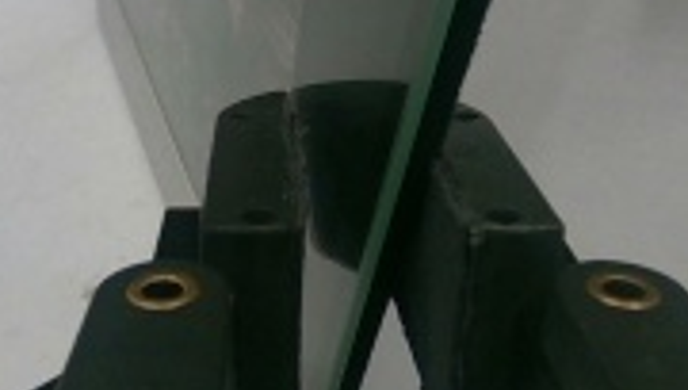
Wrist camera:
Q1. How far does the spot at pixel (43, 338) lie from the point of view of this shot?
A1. Roughly 18.3 cm from the viewpoint.

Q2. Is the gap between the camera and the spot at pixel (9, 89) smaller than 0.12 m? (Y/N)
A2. N

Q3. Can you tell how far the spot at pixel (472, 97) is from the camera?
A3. It's roughly 21.6 cm from the lens.

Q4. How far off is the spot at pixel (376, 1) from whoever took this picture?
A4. About 8.2 cm from the camera.

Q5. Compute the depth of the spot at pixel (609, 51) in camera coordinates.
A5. 22.2 cm or so.

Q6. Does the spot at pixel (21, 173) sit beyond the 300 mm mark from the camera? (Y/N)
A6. N

